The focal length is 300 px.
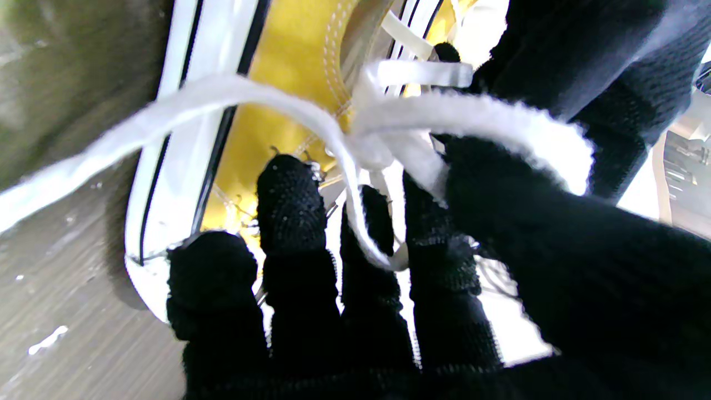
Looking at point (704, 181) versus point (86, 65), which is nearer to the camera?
point (86, 65)

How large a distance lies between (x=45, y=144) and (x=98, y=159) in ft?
0.051

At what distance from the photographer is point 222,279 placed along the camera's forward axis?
3.54 inches

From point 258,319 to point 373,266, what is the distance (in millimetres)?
48

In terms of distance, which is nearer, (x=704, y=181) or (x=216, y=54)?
(x=216, y=54)

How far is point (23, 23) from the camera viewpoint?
71mm

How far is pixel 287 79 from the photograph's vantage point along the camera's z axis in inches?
4.12

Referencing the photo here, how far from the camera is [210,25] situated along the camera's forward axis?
96mm

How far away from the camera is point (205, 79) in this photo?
0.102m

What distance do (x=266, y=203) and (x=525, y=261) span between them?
0.075 metres

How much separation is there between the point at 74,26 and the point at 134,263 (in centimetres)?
9.7

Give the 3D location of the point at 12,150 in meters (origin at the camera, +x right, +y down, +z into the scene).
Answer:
(-0.095, -0.015, 0.083)

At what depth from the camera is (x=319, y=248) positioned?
103 millimetres

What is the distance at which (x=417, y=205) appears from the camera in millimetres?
109

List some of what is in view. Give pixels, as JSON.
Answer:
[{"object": "small knot", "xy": [369, 152]}]

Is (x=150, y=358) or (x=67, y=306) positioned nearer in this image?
(x=67, y=306)

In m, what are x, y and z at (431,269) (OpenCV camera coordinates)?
(0.028, 0.023, 0.110)

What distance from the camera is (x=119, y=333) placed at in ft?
0.597
